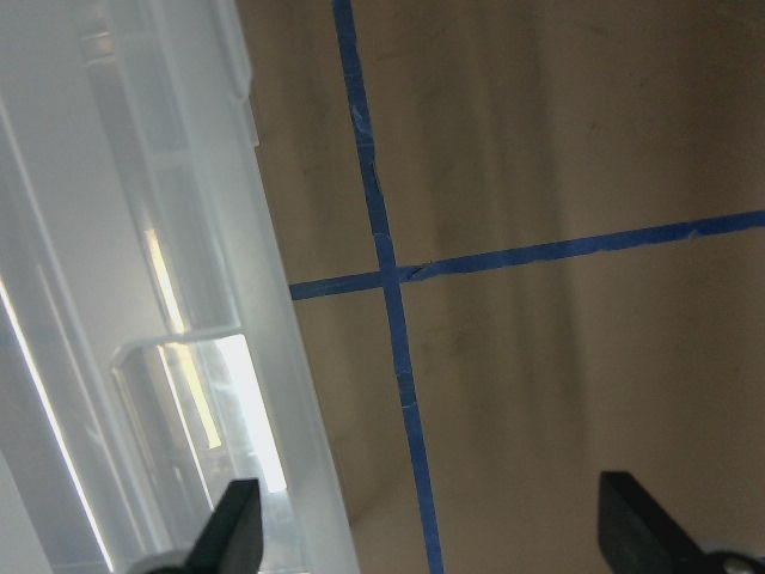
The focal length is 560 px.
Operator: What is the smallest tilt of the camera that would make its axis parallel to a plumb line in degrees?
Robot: around 15 deg
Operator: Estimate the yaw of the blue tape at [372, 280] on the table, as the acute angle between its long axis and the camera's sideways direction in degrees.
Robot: around 9 deg
